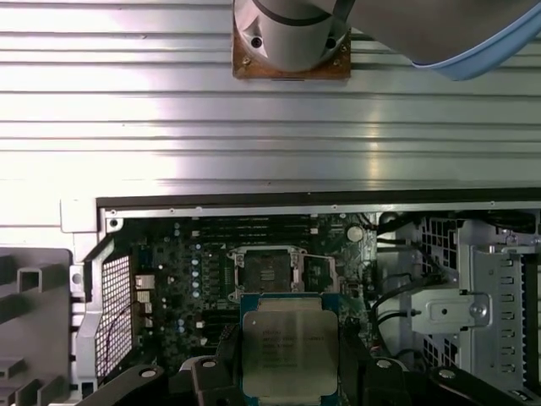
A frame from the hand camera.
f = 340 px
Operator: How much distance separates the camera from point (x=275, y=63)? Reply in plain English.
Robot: 429 mm or so.
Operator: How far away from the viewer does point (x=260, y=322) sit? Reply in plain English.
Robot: Roughly 148 mm.
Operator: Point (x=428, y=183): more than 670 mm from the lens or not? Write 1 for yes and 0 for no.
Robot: 0
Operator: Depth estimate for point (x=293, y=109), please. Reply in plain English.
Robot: About 456 mm from the camera.
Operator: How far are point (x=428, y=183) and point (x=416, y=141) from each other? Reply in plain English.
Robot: I get 61 mm.
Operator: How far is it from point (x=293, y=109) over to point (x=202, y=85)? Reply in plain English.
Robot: Approximately 128 mm.
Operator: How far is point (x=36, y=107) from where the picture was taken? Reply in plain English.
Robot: I'd say 450 mm.
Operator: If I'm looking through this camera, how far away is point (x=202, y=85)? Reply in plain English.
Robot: Point (x=202, y=85) sits about 454 mm away.
